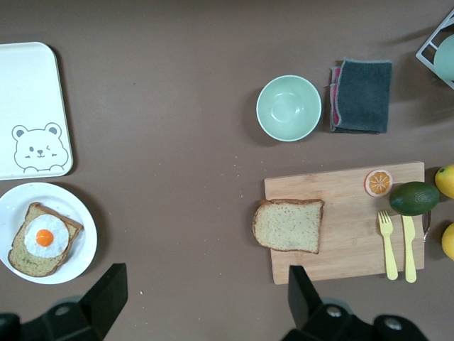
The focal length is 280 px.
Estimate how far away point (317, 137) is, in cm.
56.8
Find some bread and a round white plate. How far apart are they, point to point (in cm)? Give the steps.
Bread: pixel (286, 225), depth: about 56.5 cm
Round white plate: pixel (15, 202), depth: about 57.5 cm
Gap across the image: about 57.2 cm
Depth gap = 57.5 - 56.5 = 1.0 cm
Distance = sqrt(gap across the image^2 + depth gap^2) = sqrt(57.2^2 + 1.0^2) = 57.2 cm
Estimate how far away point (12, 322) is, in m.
0.10
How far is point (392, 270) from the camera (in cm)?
59.1
